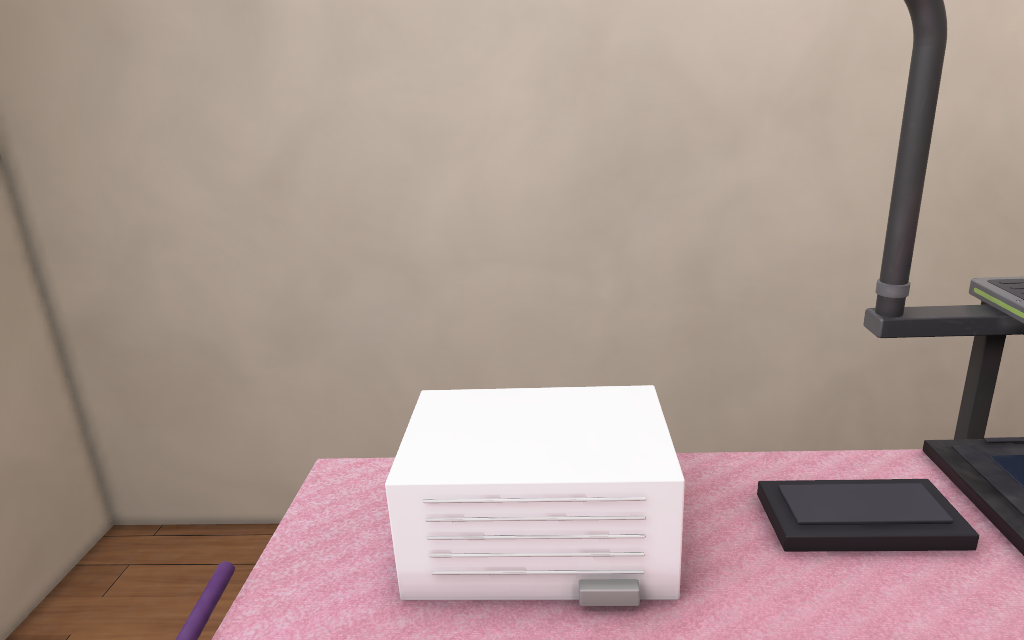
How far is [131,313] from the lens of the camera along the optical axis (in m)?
1.759

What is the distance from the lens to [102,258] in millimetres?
1710

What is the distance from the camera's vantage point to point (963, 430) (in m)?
0.944

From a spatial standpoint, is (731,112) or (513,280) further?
(513,280)

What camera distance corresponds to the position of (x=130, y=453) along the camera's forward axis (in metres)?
1.910

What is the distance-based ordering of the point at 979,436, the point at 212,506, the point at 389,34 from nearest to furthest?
the point at 979,436 < the point at 389,34 < the point at 212,506

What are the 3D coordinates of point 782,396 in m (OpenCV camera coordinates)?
(0.691, 0.196, 1.746)

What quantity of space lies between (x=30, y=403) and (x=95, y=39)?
35.18 inches

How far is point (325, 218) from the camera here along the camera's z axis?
164.4cm

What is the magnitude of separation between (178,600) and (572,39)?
163.2 cm

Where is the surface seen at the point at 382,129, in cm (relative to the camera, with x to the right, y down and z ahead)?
(-29.6, -43.6, 156.4)

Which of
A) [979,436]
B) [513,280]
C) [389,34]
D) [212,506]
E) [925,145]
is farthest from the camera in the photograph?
[212,506]

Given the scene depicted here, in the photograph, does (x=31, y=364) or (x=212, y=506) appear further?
(x=212, y=506)

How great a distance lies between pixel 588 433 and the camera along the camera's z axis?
24.05 inches

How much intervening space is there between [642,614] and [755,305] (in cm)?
123.3

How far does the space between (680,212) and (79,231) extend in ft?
4.806

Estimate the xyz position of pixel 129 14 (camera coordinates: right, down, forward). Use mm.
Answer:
(-842, -673, 1505)

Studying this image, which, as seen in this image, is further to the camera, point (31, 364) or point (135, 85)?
point (31, 364)

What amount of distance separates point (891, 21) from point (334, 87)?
1204 mm

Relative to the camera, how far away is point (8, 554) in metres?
1.620

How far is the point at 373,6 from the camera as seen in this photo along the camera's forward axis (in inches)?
58.01

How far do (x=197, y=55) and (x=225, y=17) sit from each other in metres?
0.108

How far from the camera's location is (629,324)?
1699 mm
